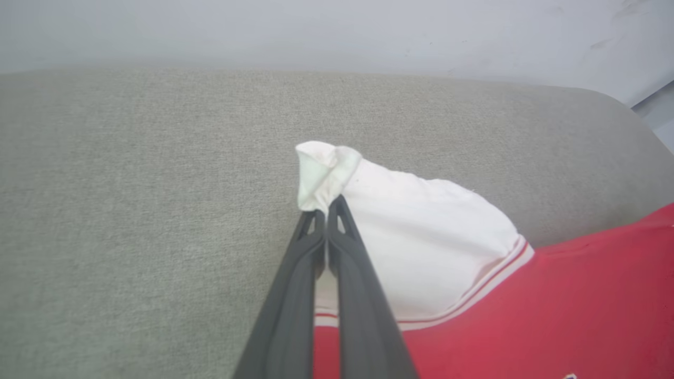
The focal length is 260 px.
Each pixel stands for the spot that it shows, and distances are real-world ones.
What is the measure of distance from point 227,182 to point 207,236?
0.158 ft

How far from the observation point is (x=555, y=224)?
265 millimetres

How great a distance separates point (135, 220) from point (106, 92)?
161 mm

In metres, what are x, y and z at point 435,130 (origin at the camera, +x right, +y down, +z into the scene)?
(0.117, -0.058, 0.304)

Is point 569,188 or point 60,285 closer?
point 60,285

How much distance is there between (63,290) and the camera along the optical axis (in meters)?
0.160

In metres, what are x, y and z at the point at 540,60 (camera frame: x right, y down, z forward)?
(0.466, -0.271, 0.571)

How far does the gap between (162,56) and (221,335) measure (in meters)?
0.449

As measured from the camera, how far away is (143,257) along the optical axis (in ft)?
0.590

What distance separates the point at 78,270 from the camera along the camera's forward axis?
0.551ft

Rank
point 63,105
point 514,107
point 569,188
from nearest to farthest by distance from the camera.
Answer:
1. point 63,105
2. point 569,188
3. point 514,107

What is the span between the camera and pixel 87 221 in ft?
0.607

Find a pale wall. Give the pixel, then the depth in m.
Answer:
(337, 31), 0.437 m

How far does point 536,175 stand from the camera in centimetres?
29.8

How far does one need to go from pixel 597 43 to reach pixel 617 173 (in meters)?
0.422

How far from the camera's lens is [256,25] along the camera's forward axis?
1.332ft

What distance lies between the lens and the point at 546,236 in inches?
10.06

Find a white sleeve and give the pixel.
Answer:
[420,231]

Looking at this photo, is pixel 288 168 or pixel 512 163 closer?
pixel 288 168
